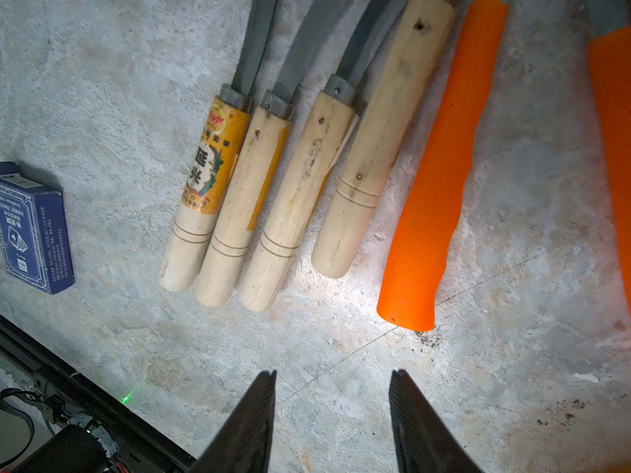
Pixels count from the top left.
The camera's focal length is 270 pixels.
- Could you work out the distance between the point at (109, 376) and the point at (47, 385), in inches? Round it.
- 4 inches
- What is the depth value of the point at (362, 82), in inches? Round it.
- 5 inches
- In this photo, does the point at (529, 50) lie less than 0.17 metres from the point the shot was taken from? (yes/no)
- yes
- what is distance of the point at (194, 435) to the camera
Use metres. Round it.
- 0.28 metres
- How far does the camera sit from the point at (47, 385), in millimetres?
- 325 millimetres
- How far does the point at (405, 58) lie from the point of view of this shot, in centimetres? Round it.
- 11 centimetres
